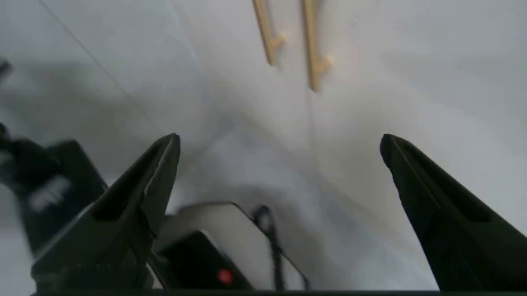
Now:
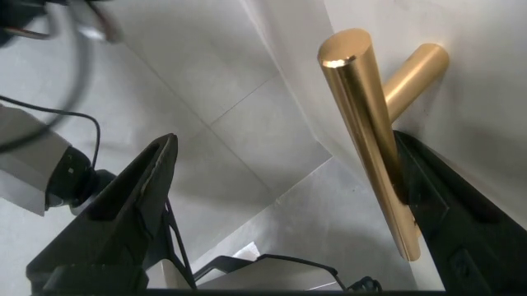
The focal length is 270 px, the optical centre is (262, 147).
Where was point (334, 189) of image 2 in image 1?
[240, 151]
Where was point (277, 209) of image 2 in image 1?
[192, 175]
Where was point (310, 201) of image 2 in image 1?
[221, 164]
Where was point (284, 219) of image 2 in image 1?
[200, 182]
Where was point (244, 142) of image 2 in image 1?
[164, 112]
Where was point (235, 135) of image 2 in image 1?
[156, 105]
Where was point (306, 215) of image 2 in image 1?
[219, 175]
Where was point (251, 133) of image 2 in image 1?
[169, 104]
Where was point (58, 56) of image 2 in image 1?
out of view
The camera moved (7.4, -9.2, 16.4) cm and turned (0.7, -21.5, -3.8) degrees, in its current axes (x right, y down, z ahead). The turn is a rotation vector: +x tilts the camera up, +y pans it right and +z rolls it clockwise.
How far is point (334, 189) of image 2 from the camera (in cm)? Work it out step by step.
In image 1: (240, 151)
Lens distortion: small
Corrected for the turn = (240, 151) rotated by (-0.7, 21.5, 3.8) degrees = (343, 157)
Disparity in y = 157 - 189 = -32 px
Pixels from centre = 157 - 147 = 10 px
Depth = (focal length × move down - pixels from centre × move ahead) / disparity = (270 × (-9.2) - 10 × 16.4) / (-32) = (-2484 - 164) / (-32) = -2648 / (-32) = 82.8 cm
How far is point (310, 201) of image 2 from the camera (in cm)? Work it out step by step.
In image 1: (221, 164)
Lens distortion: small
Corrected for the turn = (221, 164) rotated by (-0.7, 21.5, 3.8) degrees = (322, 168)
Disparity in y = 168 - 201 = -33 px
Pixels from centre = 168 - 147 = 21 px
Depth = (focal length × move down - pixels from centre × move ahead) / disparity = (270 × (-9.2) - 21 × 16.4) / (-33) = (-2484 - 344.4) / (-33) = -2828.4 / (-33) = 85.7 cm
